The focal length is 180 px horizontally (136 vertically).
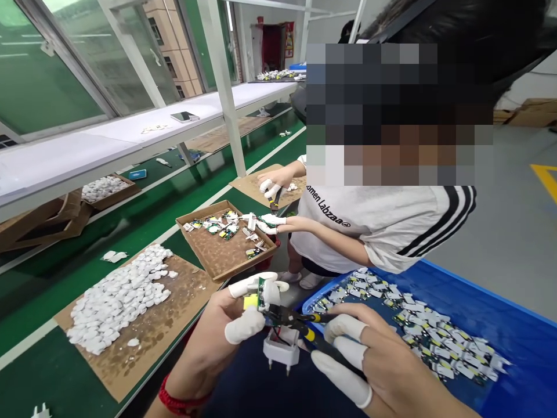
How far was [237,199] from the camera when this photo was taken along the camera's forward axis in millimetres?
1020

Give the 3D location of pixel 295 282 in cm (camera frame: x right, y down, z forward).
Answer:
(10.7, 70.4, 134.6)

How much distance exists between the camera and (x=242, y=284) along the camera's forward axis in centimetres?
20.5

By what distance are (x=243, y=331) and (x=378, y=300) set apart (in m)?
1.01

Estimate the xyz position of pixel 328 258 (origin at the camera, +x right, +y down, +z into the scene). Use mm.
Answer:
(146, 201, 586)

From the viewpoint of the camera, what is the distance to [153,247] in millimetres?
644

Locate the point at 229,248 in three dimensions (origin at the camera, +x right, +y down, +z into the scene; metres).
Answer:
(-0.199, 0.207, 0.694)

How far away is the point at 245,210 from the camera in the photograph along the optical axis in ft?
3.33

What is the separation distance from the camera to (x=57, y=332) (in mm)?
456

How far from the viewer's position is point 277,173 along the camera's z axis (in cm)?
48.9

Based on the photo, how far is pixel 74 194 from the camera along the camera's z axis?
0.72m

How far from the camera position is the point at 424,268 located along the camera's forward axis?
30.03 inches

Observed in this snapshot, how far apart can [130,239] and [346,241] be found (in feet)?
2.88

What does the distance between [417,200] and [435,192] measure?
2.5cm

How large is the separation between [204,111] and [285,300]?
4.756 feet

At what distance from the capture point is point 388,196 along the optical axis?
1.203 ft
